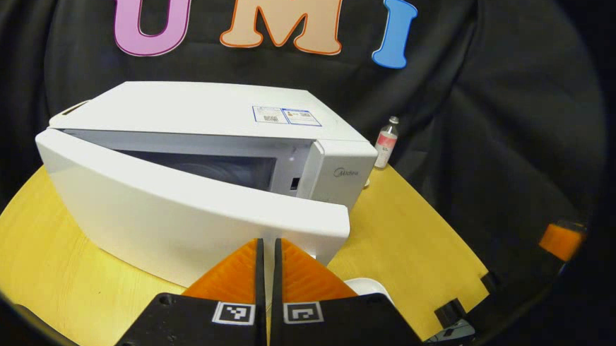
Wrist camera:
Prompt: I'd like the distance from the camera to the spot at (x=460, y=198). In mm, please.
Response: Somewhere near 802 mm.

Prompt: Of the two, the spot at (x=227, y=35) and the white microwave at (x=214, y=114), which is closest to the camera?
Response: The closer one is the white microwave at (x=214, y=114).

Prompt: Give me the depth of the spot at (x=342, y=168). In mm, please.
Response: Estimated at 245 mm.

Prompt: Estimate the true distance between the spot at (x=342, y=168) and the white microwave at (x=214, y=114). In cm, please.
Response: ~16.7 cm

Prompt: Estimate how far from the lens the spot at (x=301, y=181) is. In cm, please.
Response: Looks like 27.1 cm.

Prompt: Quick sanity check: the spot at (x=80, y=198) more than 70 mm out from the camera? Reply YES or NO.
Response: YES

